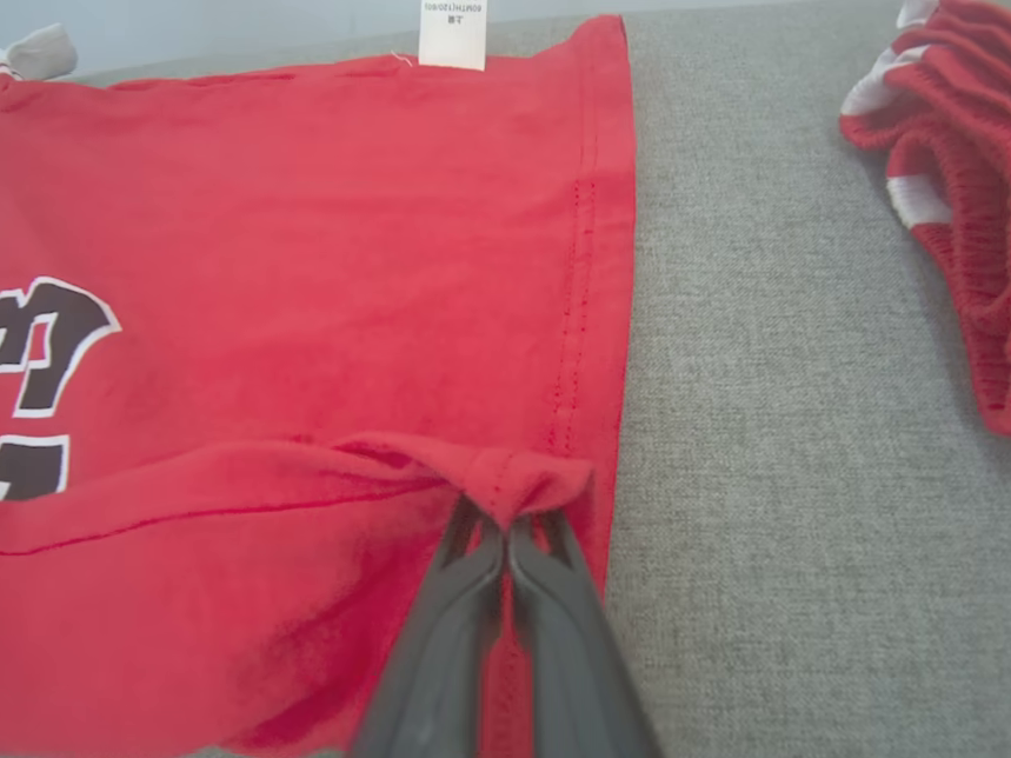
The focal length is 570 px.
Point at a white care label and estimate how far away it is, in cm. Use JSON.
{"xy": [451, 34], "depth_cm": 22.3}
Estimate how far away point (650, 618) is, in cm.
12.3
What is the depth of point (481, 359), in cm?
15.9
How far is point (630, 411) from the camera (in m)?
0.146
